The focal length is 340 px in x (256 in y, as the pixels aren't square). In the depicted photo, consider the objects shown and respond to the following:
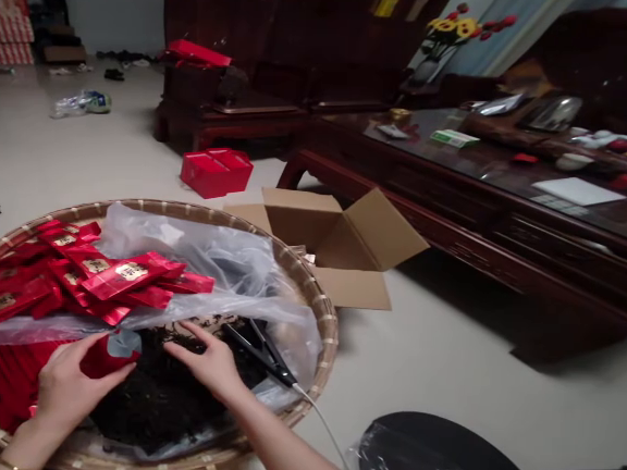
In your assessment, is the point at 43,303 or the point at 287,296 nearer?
the point at 43,303

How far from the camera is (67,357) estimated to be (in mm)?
293

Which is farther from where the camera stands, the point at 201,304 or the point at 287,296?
the point at 287,296

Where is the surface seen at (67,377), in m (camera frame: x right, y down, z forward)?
(-0.246, 0.201, 0.284)

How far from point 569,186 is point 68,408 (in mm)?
1601

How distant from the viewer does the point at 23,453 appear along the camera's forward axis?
0.231 m

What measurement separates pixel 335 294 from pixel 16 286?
2.491 ft

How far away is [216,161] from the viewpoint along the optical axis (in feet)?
5.631

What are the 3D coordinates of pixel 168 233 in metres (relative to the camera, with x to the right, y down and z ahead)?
(-0.230, -0.007, 0.533)

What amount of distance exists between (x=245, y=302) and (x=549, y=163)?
1577 mm

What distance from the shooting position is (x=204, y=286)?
1.760ft

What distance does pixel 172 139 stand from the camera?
2.068m

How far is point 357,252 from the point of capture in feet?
4.050

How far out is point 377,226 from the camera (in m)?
1.185

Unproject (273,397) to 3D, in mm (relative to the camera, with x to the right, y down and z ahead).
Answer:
(-52, 311, 490)

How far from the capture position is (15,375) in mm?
336

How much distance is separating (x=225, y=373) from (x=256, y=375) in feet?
0.463

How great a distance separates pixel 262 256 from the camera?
66.8 cm

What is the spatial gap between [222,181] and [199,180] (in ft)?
0.374

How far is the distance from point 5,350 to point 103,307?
0.175 m
